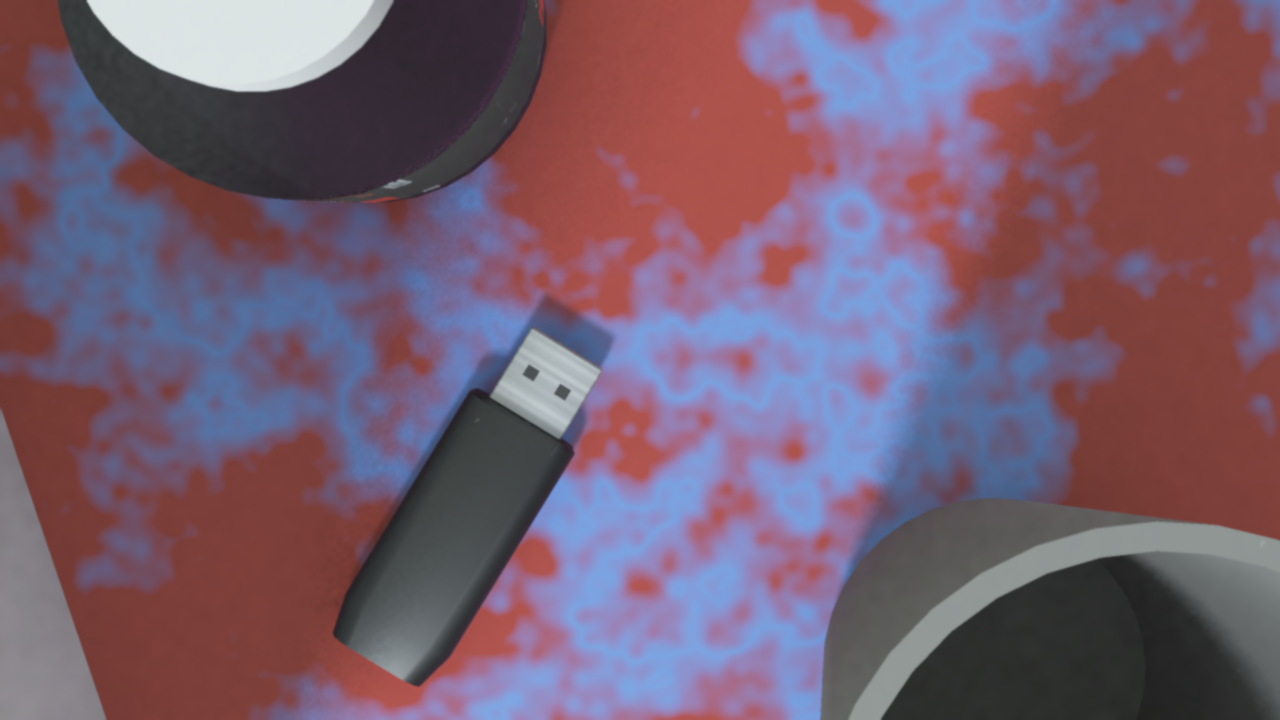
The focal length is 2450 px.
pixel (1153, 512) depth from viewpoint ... 36 cm
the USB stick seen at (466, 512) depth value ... 35 cm
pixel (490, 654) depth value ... 36 cm
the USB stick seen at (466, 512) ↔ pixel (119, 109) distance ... 11 cm
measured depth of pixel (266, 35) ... 22 cm
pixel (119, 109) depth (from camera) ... 26 cm
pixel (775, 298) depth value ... 36 cm
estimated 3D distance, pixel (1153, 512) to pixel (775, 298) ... 6 cm
